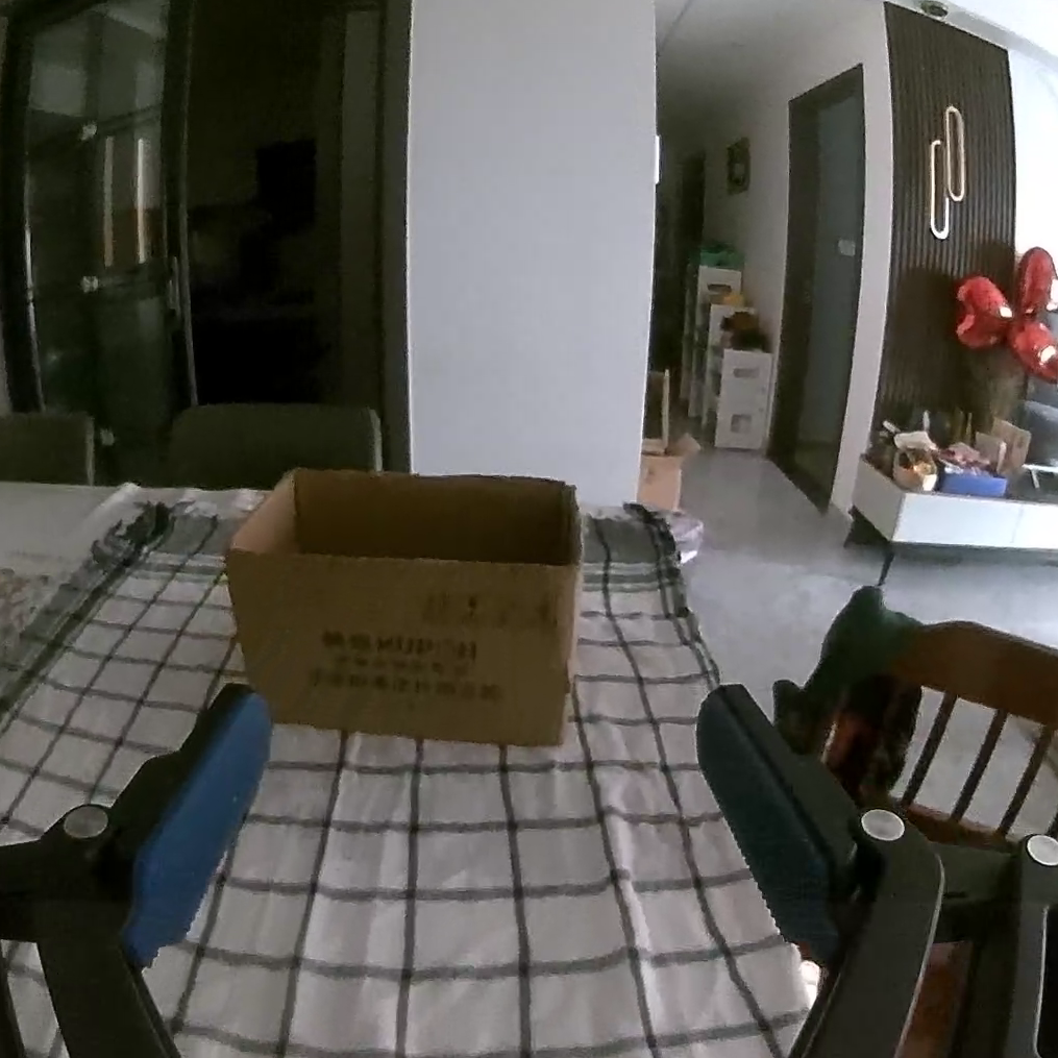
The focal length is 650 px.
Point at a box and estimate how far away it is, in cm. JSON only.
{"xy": [396, 604], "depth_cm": 39.4}
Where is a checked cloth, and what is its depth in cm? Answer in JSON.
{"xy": [436, 942], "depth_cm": 28.9}
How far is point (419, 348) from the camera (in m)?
1.556
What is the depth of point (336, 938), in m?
0.286
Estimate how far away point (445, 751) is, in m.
0.434
